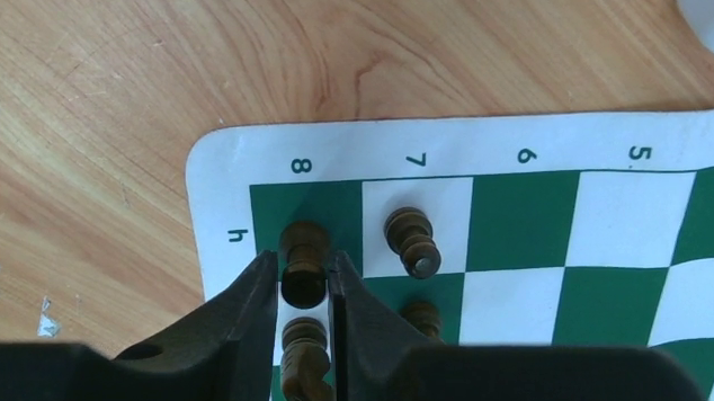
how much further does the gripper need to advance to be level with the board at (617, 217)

The gripper's remaining advance to be level with the board at (617, 217) is 2.3 centimetres.

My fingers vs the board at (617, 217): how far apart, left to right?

The left/right gap between the gripper fingers and the board at (617, 217) measures 11.0 centimetres to the right.

